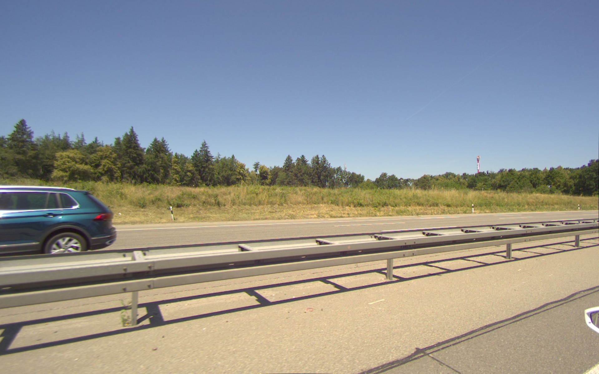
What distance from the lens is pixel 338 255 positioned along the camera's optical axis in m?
4.40

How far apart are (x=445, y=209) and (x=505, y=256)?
106ft

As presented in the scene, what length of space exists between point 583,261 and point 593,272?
1.15 meters

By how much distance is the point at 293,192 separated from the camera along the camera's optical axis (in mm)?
28917

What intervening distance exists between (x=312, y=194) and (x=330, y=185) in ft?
14.9

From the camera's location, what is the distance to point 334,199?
30.6 metres

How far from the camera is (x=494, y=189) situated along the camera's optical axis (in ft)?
169

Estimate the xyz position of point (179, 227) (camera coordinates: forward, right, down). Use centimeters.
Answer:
(774, -309, 91)

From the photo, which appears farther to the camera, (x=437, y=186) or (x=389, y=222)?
(x=437, y=186)

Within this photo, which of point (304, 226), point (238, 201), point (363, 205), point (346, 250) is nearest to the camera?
point (346, 250)

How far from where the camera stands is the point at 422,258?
22.8 ft

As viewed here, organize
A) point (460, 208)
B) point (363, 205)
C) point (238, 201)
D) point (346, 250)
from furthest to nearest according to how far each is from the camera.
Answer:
point (460, 208), point (363, 205), point (238, 201), point (346, 250)

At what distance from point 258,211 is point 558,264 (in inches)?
806

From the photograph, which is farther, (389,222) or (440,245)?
(389,222)

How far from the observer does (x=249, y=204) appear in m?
25.6

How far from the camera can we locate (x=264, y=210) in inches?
994

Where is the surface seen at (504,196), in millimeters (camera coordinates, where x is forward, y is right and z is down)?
(50313, 33283, 1155)

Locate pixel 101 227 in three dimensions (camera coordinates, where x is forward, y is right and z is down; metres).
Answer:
(6.86, -4.46, 0.82)

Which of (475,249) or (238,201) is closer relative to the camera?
(475,249)

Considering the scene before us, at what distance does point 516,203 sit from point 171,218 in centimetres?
5776

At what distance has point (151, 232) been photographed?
291 inches

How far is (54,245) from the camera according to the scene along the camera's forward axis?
6515 mm

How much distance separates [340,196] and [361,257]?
26663 mm
